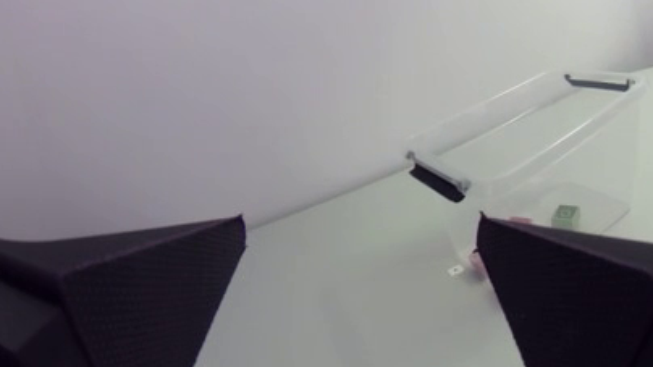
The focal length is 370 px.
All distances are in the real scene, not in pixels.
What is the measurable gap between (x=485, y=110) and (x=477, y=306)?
0.25 meters

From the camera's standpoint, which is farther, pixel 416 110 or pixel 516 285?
pixel 416 110

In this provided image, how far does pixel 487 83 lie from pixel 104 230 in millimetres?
980

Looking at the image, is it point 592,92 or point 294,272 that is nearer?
point 592,92

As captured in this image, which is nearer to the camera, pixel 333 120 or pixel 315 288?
pixel 315 288

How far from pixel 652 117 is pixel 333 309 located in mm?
693

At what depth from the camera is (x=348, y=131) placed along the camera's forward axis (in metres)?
0.76

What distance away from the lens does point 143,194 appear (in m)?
0.76

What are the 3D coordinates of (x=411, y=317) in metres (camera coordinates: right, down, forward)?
(0.098, 0.164, 0.414)

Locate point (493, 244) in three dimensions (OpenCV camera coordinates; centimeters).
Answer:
(4.6, 1.8, 9.4)

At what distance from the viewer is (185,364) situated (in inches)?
2.95

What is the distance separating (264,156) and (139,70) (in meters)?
0.32

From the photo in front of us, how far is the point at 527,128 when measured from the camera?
45.1 cm

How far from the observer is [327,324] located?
1.517 feet

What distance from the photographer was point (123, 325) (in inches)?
2.24

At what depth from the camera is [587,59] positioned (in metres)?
0.75

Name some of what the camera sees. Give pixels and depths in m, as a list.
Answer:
- green brick (566, 210): 0.329 m
- container (537, 133): 0.450 m

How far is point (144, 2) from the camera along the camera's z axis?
614mm
